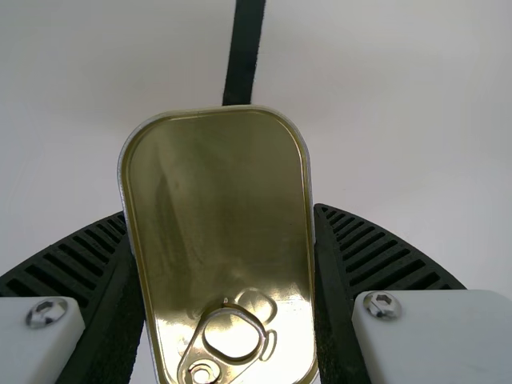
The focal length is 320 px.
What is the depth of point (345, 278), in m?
0.078
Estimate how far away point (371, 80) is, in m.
0.224
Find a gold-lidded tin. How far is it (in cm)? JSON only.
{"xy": [216, 182], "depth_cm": 9.1}
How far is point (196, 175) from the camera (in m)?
0.090
